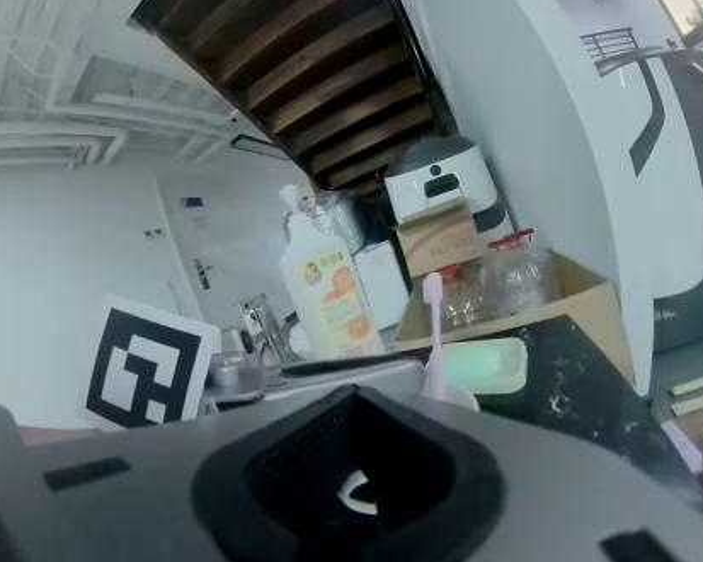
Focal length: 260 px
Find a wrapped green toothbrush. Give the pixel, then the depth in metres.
not found
Point to the toothbrush.
(x=434, y=292)
What's the distance from my viewpoint to the spot at pixel (x=388, y=87)? Answer in metres. Round it. Digits only.
1.6
How far from the camera would you say the spot at pixel (x=143, y=208) is? Answer in metres. Round it. Digits only.
2.0
